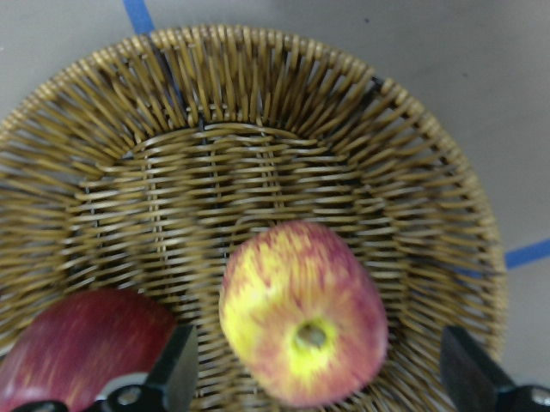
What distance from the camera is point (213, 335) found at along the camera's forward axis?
0.765 feet

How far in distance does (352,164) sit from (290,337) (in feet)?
0.309

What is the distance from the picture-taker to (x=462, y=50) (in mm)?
199

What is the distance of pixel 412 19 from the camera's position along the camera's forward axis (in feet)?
0.641

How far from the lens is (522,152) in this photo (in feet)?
0.691

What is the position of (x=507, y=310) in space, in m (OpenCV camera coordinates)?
(0.132, 0.062, 0.234)

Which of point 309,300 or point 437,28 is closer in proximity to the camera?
point 309,300

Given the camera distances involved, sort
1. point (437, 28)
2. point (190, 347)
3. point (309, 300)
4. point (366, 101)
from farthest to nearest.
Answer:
point (437, 28), point (366, 101), point (309, 300), point (190, 347)

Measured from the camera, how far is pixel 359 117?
184mm

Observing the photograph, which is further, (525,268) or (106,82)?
(525,268)

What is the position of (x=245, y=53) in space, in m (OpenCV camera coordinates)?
(-0.015, -0.063, 0.166)

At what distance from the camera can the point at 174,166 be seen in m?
0.211

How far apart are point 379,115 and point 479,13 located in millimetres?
77

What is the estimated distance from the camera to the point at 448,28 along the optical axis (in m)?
0.197

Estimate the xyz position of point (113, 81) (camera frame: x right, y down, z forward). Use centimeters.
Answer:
(-7.2, -5.3, 17.1)

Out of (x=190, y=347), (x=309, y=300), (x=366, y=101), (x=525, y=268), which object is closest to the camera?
(x=190, y=347)

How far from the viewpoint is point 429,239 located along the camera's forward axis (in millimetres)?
205

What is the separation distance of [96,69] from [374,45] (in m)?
0.129

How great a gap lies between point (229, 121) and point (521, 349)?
0.218 metres

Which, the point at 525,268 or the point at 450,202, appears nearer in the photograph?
the point at 450,202

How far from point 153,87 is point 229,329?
0.365 ft

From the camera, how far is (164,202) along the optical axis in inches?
8.39

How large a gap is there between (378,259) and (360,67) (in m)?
0.108
